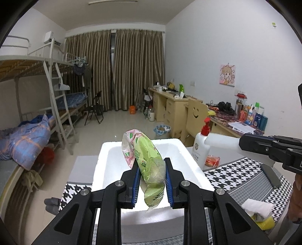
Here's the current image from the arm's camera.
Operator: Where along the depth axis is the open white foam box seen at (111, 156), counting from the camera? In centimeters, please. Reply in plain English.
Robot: The distance between the lens and the open white foam box seen at (111, 156) is 21.8 cm.
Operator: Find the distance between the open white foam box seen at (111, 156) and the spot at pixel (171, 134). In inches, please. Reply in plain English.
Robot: The open white foam box seen at (111, 156) and the spot at pixel (171, 134) sit about 74.0 in from each other.
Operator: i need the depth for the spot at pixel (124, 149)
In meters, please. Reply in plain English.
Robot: In camera coordinates, the spot at pixel (124, 149) has a depth of 0.133 m.
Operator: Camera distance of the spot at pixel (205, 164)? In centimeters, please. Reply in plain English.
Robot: The distance between the lens and the spot at pixel (205, 164) is 41.7 cm.
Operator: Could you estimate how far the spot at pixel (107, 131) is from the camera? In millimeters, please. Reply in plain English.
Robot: The z-distance from the camera to the spot at pixel (107, 131) is 2266 mm.
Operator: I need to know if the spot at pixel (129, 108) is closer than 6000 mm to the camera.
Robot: yes
